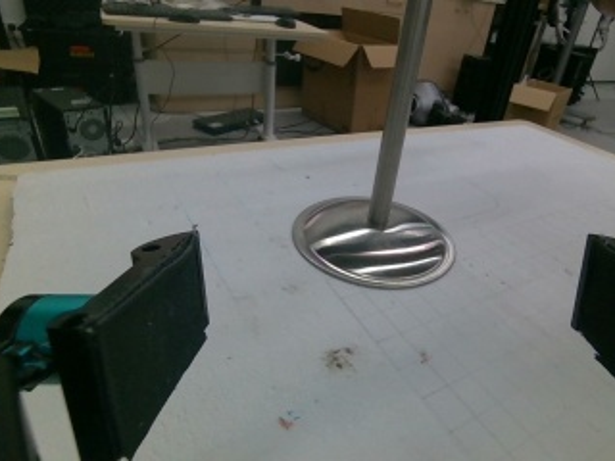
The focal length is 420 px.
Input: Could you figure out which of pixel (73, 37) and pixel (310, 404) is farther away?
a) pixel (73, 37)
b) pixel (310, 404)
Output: a
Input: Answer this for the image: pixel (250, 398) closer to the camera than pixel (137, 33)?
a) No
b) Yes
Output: b
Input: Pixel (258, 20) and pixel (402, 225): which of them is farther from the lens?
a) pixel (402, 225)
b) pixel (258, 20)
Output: b
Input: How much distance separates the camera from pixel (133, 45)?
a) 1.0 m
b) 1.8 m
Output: b
